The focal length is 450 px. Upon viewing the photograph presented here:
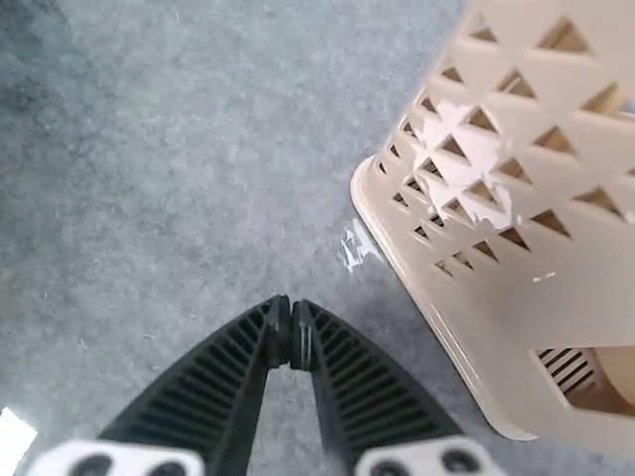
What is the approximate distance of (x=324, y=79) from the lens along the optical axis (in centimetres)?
22.8

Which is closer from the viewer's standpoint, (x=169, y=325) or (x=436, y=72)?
(x=436, y=72)

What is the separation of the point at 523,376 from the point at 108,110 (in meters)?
0.203

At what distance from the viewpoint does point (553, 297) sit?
4.83 inches

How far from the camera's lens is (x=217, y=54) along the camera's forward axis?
0.725ft

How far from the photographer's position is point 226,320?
7.33 inches

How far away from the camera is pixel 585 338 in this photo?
119mm

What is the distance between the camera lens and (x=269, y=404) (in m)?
0.181

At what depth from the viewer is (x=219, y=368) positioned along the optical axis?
0.099 meters

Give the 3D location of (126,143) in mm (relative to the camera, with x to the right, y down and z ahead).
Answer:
(-89, -42, 199)

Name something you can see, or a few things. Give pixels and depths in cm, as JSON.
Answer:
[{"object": "basket", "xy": [468, 203], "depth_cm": 13.6}]

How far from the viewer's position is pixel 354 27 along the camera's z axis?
0.793 feet

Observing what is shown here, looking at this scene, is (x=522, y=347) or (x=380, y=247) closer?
(x=522, y=347)

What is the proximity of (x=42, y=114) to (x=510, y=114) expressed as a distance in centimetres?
19.2

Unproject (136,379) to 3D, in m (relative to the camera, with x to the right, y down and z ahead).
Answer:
(-0.074, 0.054, 0.174)

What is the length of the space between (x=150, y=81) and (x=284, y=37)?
71 mm

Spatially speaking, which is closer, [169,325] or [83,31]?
[169,325]
